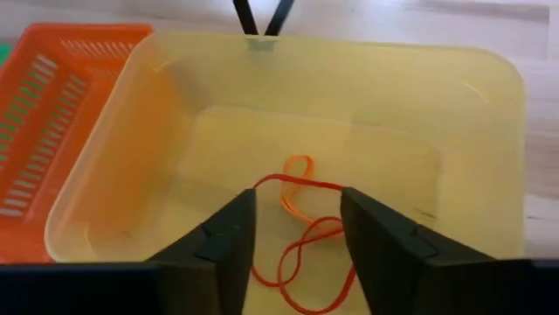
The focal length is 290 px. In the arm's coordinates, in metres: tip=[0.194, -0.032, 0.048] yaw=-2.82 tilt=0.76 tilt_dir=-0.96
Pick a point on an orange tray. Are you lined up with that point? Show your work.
Orange tray: pixel (65, 62)
Spot straight below the gripper: (324, 225)
Error right in the picture ~ -0.191 m
Error up in the picture ~ 0.124 m
Picture right, in the arm's axes = (cos(yaw), sin(yaw)) = (cos(-2.82), sin(-2.82)) = (-0.949, -0.316)
Picture up, in the arm's axes = (-sin(yaw), cos(yaw)) = (0.316, -0.949)
Move = error right * picture right + error up * picture up = -0.191 * (-0.949, -0.316) + 0.124 * (0.316, -0.949) = (0.220, -0.057) m
Target = tip + move = (0.194, -0.032) + (0.220, -0.057) = (0.414, -0.089) m
Length of the move = sqrt(0.220**2 + (-0.057)**2) = 0.227 m
Lined up (within 0.02 m)? 0.227 >= 0.02, so no
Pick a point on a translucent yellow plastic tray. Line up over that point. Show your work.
Translucent yellow plastic tray: pixel (403, 113)
Spot straight below the gripper: (324, 225)
Error right in the picture ~ 0.047 m
Error up in the picture ~ 0.057 m
Picture right, in the arm's axes = (cos(yaw), sin(yaw)) = (cos(-2.82), sin(-2.82)) = (-0.949, -0.316)
Picture up, in the arm's axes = (-sin(yaw), cos(yaw)) = (0.316, -0.949)
Move = error right * picture right + error up * picture up = 0.047 * (-0.949, -0.316) + 0.057 * (0.316, -0.949) = (-0.027, -0.069) m
Target = tip + move = (0.194, -0.032) + (-0.027, -0.069) = (0.167, -0.101) m
Length of the move = sqrt((-0.027)**2 + (-0.069)**2) = 0.074 m
Already lined up (within 0.02 m)? 0.074 >= 0.02, so no
